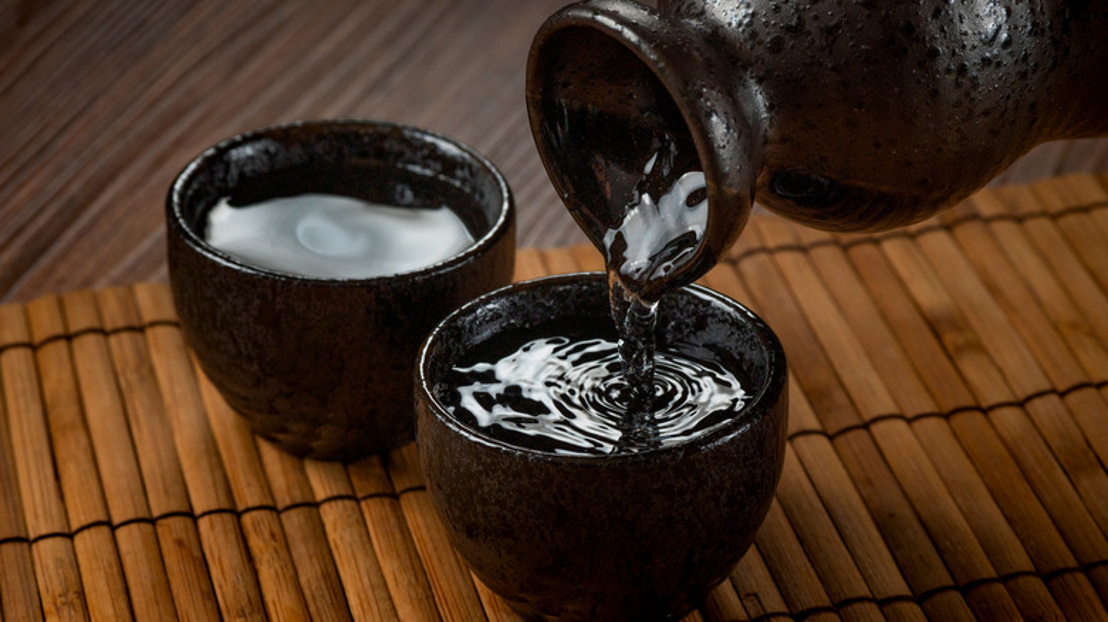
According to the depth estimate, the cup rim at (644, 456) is 11.8 inches from the camera.
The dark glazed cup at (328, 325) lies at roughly 13.5 inches from the camera.
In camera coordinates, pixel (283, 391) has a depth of 13.9 inches.
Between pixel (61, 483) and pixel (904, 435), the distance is 5.6 inches.
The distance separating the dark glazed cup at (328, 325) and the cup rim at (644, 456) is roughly 2.6 inches.
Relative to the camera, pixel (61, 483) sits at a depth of 14.3 inches.
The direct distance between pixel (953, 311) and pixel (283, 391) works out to 5.1 inches.
